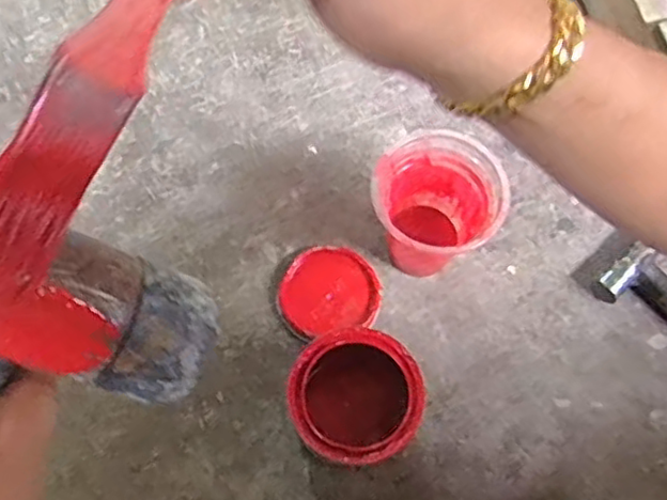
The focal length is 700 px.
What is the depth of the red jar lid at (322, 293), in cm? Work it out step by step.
Opposite edges: (275, 293), (382, 293)
Physical size ≈ 10.7 cm
Size in the image = 382 - 275 = 107 px
Depth = focal length * physical size / size in the image = 700 * 10.7 / 107 = 70.0 cm
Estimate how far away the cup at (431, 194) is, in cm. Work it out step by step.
Opposite edges: (430, 129), (430, 276)
Physical size ≈ 13.7 cm
Size in the image = 276 - 129 = 147 px
Depth = focal length * physical size / size in the image = 700 * 13.7 / 147 = 65.2 cm
